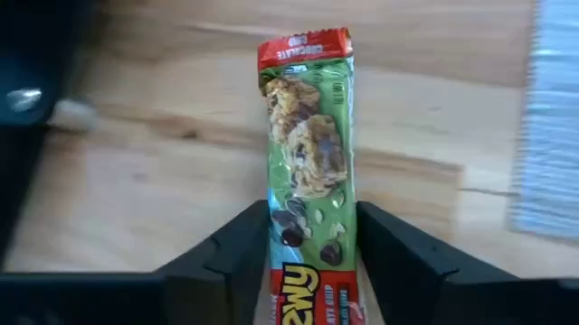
1. How far left or right of the fingertips is the red-and-green granola bar located at (308, 135)? Use millimeters.
Left 5 millimetres.
2. From the camera, how far is the red-and-green granola bar located at (308, 135)?
1) 186 millimetres
2) 89 millimetres
3) 806 millimetres
4) 387 millimetres
2
